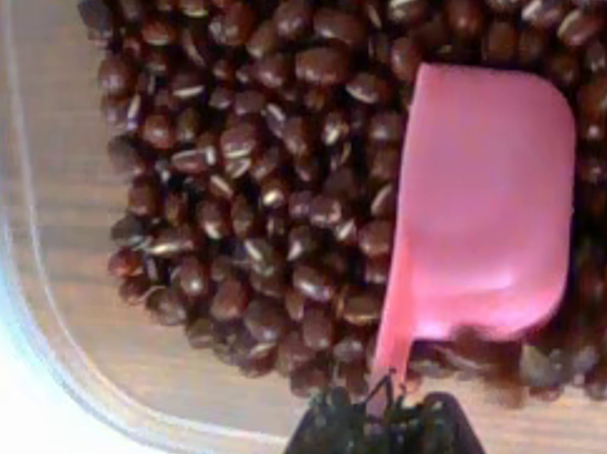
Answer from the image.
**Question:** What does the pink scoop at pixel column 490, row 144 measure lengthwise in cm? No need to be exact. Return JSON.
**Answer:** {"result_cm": 4}

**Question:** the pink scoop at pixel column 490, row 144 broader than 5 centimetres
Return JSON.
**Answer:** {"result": false}

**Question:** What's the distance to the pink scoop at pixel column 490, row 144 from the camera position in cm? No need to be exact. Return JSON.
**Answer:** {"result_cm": 11}

